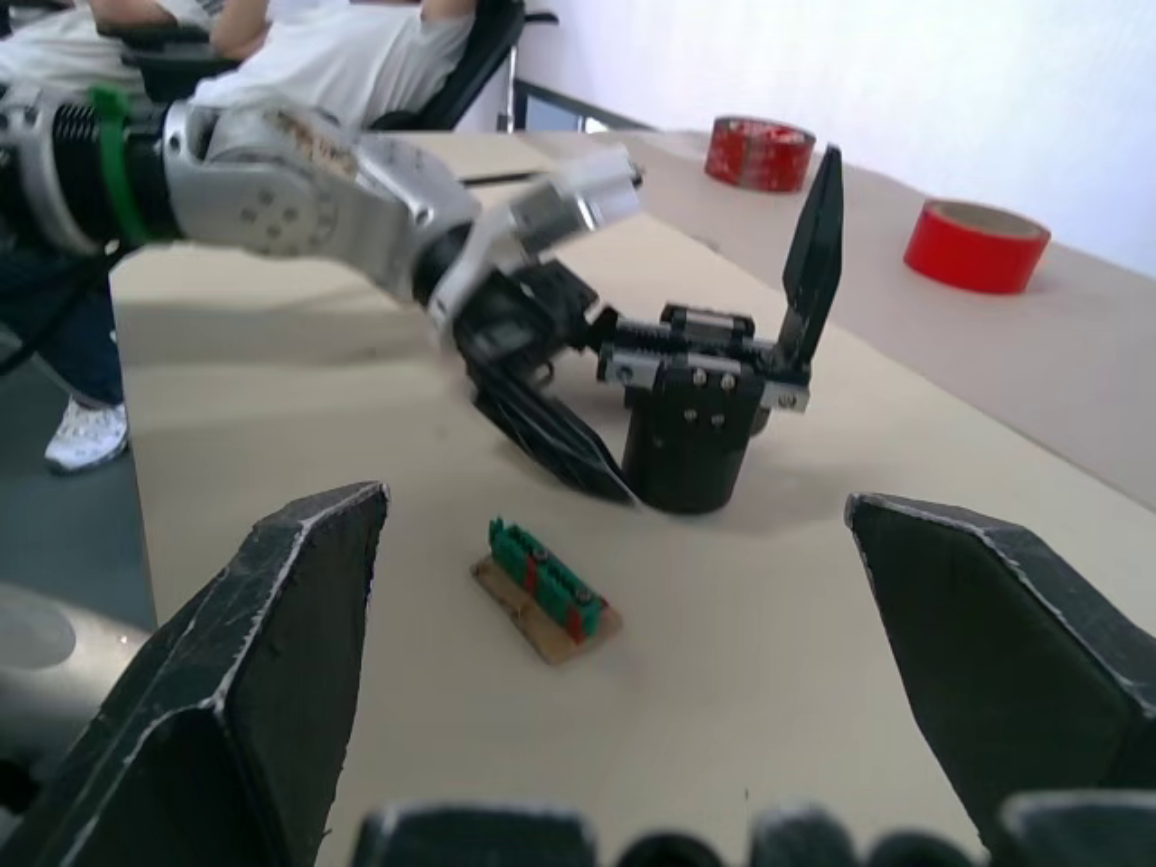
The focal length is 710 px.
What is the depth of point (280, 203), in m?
0.29
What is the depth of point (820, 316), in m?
0.25
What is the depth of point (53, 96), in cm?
27.9
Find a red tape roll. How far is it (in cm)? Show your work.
Pixel: (978, 248)
Edges: (915, 227), (1034, 267)
Apparent size = sqrt((1034 - 915)**2 + (267 - 227)**2) = 126 px
Actual size ~ 9.2 cm
Distance = focal length * actual size / apparent size = 710 * 9.2 / 126 = 51.8 cm
